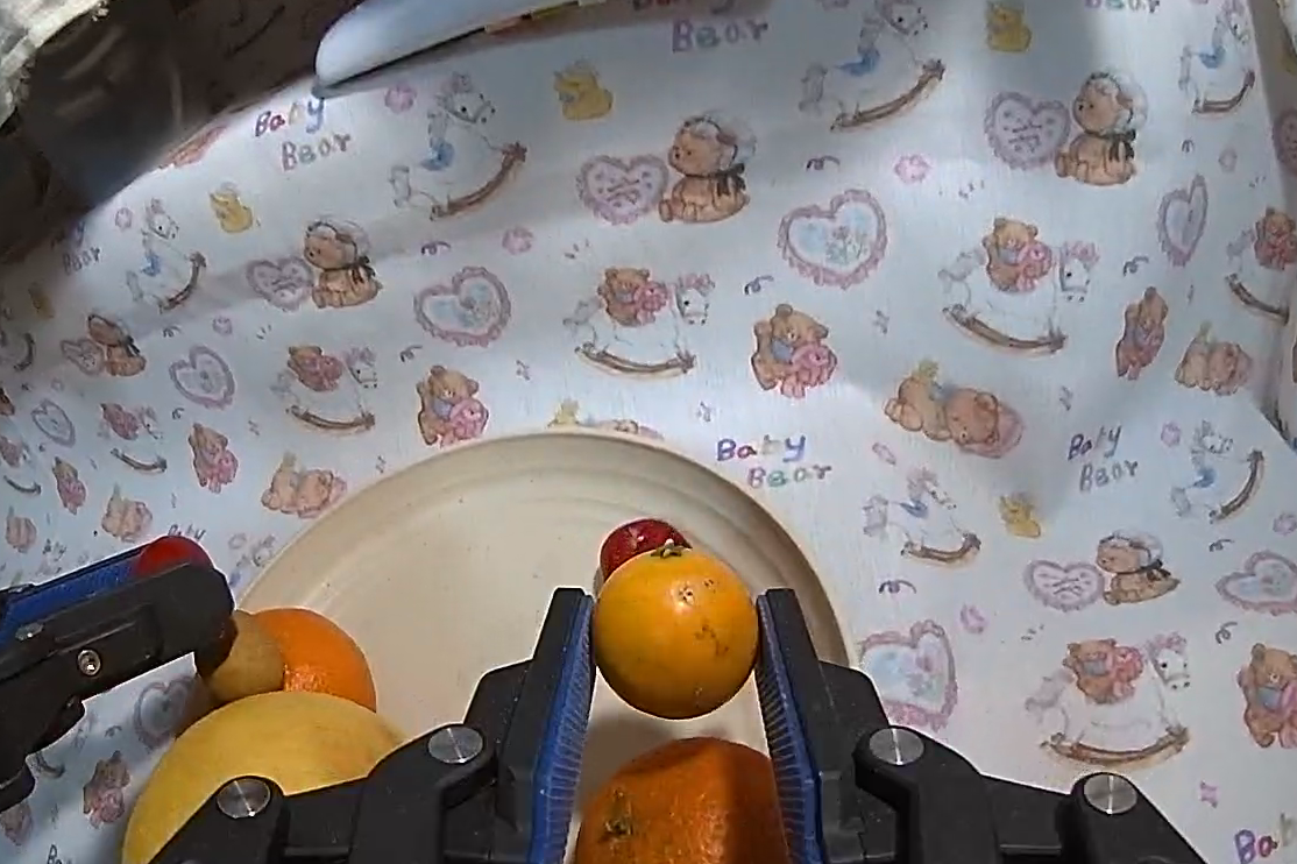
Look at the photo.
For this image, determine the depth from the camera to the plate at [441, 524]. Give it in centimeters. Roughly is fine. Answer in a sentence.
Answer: The plate at [441, 524] is at a depth of 23cm.
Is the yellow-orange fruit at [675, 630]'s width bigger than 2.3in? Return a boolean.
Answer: false
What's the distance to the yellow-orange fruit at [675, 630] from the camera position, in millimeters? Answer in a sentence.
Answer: From the lens, the yellow-orange fruit at [675, 630] is about 105mm away.
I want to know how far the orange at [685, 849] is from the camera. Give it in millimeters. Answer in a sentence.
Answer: Relative to the camera, the orange at [685, 849] sits at a depth of 108mm.
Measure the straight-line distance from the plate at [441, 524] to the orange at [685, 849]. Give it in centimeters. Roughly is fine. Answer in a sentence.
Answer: In the real scene, the plate at [441, 524] and the orange at [685, 849] are separated by 15cm, point to point.
